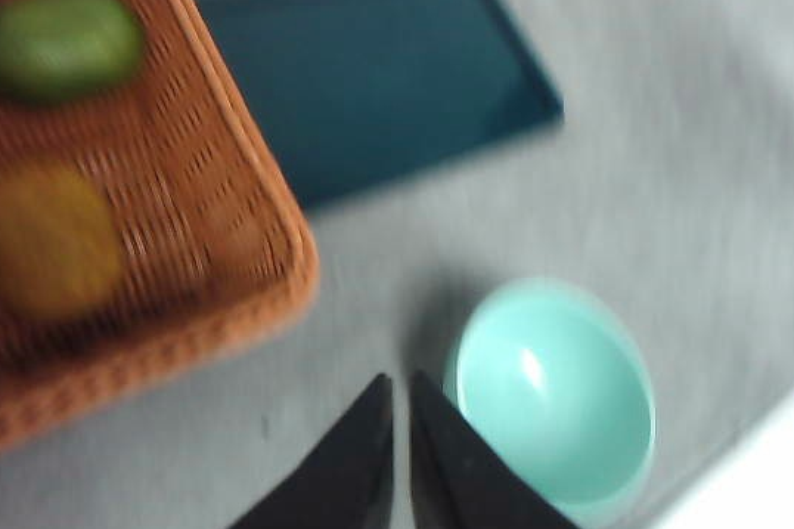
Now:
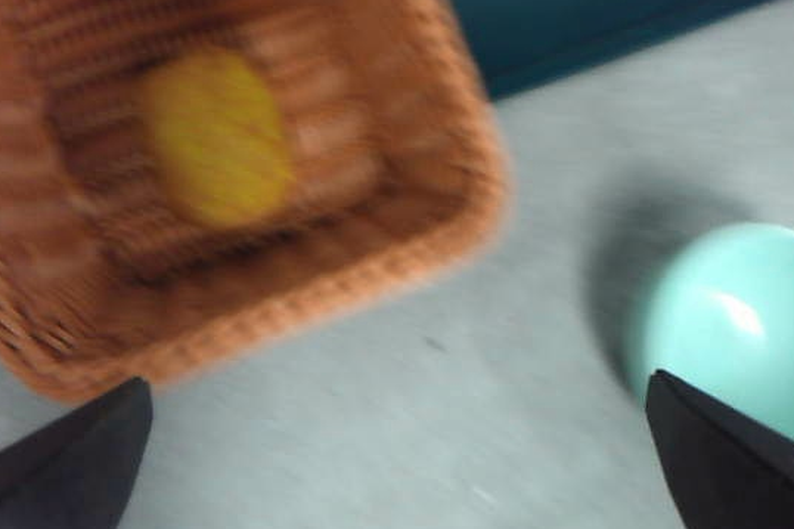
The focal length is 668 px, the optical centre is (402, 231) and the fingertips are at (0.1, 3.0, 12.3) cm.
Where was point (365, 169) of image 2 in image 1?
[191, 267]
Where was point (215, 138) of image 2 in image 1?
[43, 228]
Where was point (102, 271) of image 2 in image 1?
out of view
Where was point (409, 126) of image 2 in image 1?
[227, 222]
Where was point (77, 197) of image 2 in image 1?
out of view
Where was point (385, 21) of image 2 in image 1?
[198, 137]
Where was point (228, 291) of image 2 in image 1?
[48, 373]
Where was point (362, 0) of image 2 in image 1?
[177, 124]
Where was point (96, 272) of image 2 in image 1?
out of view
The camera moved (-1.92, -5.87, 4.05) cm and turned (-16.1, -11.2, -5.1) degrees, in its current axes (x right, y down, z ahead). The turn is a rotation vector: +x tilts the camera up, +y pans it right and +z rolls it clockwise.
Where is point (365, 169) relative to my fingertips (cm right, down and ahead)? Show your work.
In image 1: (191, 267)
Lens distortion: small
Without the rotation = (191, 267) rotated by (16.1, 11.2, 5.1) degrees = (331, 66)
Disparity in y = 66 - 169 = -103 px
Pixels from centre = 66 - 231 = -165 px
Depth = (focal length * move down - pixels from centre * move ahead) / disparity = (668 * (-5.87) - (-165) * 4.05) / (-103) = (-3921.16 - (-668.25)) / (-103) = -3252.91 / (-103) = 31.6 cm
Right of the camera = (x - centre x) * depth / focal length = (365 - 402) * 31.6 / 668 = -1.8 cm
Down from the camera = (y - centre y) * depth / focal length = (169 - 231) * 31.6 / 668 = -2.9 cm
Offset = (right, down, depth) - fingertips = (-1.8, -2.9, 31.6) - (0.1, 3.0, 12.3) = (-1.9, -5.9, 19.3) cm
Would the fingertips close on that exact spot? no
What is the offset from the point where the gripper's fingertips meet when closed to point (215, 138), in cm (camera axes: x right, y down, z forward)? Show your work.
In image 1: (43, 228)
Lens distortion: small
Without the rotation = (43, 228) rotated by (16.1, 11.2, 5.1) degrees = (195, 17)
Disparity in y = 17 - 138 = -121 px
Pixels from centre = 17 - 231 = -214 px
Depth = (focal length * move down - pixels from centre * move ahead) / disparity = (668 * (-5.87) - (-214) * 4.05) / (-121) = (-3921.16 - (-866.7)) / (-121) = -3054.46 / (-121) = 25.2 cm
Right of the camera = (x - centre x) * depth / focal length = (215 - 402) * 25.2 / 668 = -7.1 cm
Down from the camera = (y - centre y) * depth / focal length = (138 - 231) * 25.2 / 668 = -3.5 cm
Offset = (right, down, depth) - fingertips = (-7.1, -3.5, 25.2) - (0.1, 3.0, 12.3) = (-7.2, -6.5, 12.9) cm
Would the fingertips close on that exact spot? no
